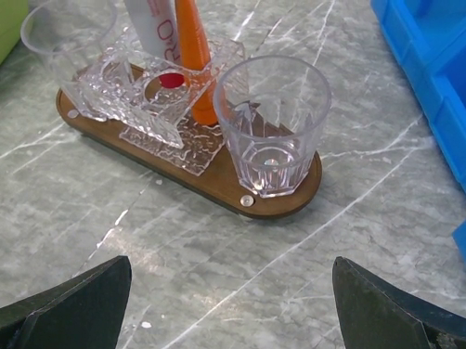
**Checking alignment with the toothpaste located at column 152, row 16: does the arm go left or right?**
Left

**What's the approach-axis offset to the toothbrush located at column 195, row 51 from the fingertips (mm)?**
198 mm

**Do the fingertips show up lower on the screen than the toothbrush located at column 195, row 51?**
Yes

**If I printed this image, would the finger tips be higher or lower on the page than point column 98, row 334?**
Higher

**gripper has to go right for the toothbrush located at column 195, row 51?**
No

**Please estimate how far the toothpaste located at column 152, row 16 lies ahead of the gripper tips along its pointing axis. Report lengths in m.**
0.213 m

